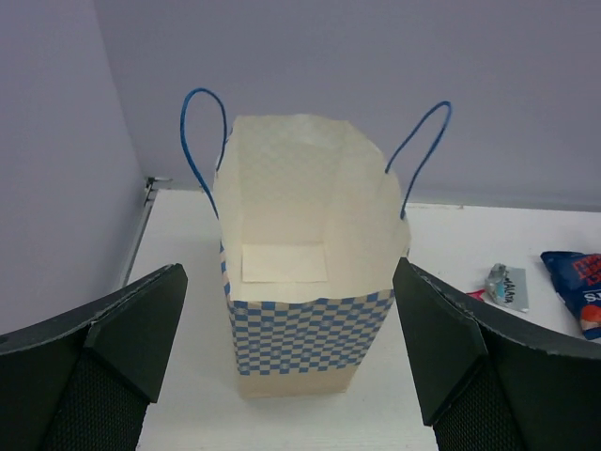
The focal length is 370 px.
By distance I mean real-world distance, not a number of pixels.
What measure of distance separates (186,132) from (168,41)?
0.168 meters

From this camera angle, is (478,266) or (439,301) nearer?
(439,301)

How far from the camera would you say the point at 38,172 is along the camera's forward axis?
43.5 cm

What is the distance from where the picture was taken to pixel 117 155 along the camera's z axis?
0.649 meters

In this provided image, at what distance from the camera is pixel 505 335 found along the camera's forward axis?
0.248ft

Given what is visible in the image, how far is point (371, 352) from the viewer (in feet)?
1.890

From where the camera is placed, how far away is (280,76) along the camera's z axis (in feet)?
2.053

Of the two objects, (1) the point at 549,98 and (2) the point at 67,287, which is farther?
(1) the point at 549,98

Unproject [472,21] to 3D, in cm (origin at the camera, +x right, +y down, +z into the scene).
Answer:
(25.9, -32.3, 56.4)

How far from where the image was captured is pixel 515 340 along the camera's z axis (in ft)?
0.236

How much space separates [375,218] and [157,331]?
1.193ft

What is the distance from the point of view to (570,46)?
596 millimetres

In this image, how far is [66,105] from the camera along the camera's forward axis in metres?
0.485

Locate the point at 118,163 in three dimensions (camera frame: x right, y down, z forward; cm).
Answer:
(-33.9, -11.6, 65.6)

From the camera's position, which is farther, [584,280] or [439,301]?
[584,280]

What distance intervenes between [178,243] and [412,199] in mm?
504

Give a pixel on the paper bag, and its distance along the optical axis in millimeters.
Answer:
[310, 319], 345 millimeters

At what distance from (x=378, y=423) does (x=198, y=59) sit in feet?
2.052
